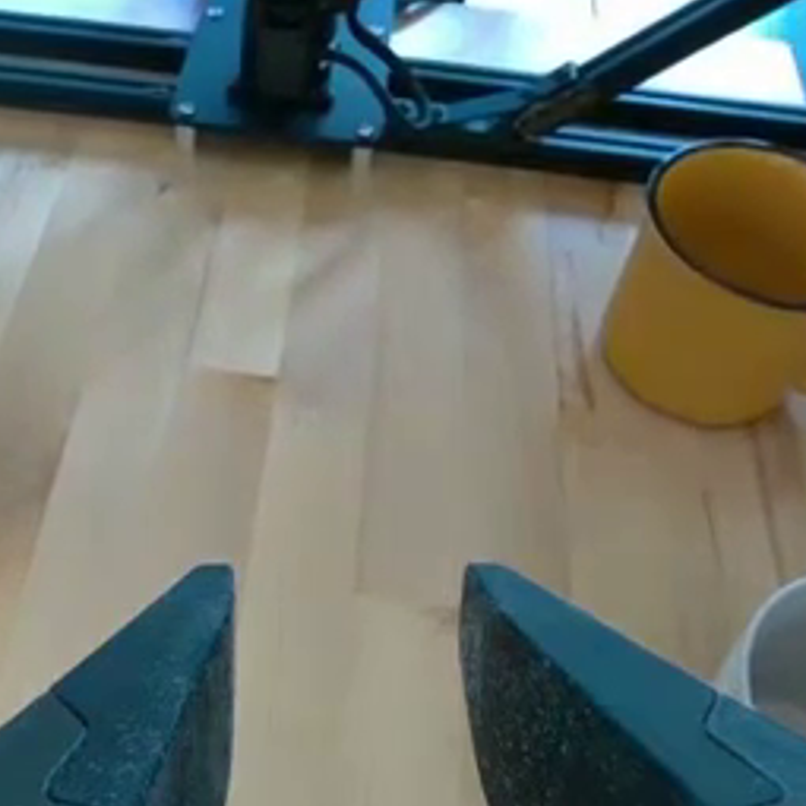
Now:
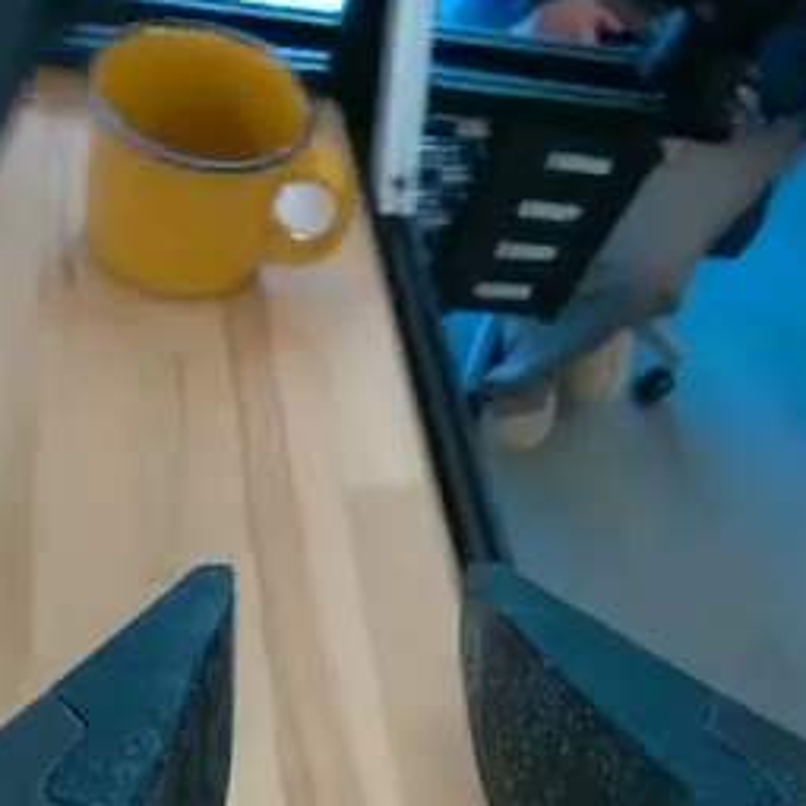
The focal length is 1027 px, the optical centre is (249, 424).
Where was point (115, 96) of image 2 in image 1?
[670, 216]
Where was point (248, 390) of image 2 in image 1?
[784, 534]
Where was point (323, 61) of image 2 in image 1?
out of view
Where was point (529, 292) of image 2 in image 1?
out of view
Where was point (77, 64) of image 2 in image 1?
[579, 168]
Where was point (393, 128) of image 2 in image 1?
out of view
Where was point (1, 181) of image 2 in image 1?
[512, 288]
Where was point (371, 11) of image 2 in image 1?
out of view
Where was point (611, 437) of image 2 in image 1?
out of view
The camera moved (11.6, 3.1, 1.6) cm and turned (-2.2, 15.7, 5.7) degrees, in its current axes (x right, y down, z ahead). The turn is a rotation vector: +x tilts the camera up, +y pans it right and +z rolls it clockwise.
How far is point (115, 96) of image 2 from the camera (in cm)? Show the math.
Match in image 1: (670, 216)
Lens distortion: small
Corrected for the turn = (670, 216) rotated by (2.2, -15.7, -5.7) degrees = (348, 165)
Parallax in x = 348 − 115 = 233 px
Pixels from centre = 348 − 249 = 99 px
Depth = (focal length × move right − pixels from centre × move ahead) / parallax = (1027 × 11.6 − 99 × 1.6) / 233 = (11913.2 − 158.4) / 233 = 11754.8 / 233 = 50.4 cm
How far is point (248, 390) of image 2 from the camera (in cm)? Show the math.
Match in image 1: (784, 534)
Lens distortion: small
Corrected for the turn = (784, 534) rotated by (2.2, -15.7, -5.7) degrees = (469, 450)
Parallax in x = 469 − 248 = 221 px
Pixels from centre = 469 − 249 = 220 px
Depth = (focal length × move right − pixels from centre × move ahead) / parallax = (1027 × 11.6 − 220 × 1.6) / 221 = (11913.2 − 352) / 221 = 11561.2 / 221 = 52.3 cm
